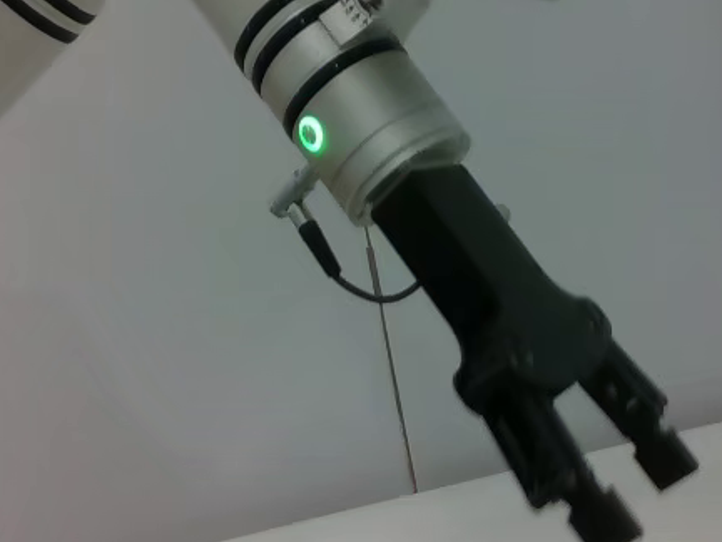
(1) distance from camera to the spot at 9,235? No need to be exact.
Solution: Roughly 77 cm
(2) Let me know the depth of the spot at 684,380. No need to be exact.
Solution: Roughly 85 cm
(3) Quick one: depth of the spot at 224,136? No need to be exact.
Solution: Roughly 78 cm
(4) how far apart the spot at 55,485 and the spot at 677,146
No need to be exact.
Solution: Roughly 56 cm
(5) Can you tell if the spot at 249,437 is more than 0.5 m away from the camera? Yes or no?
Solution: Yes
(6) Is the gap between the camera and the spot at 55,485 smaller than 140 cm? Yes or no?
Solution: Yes
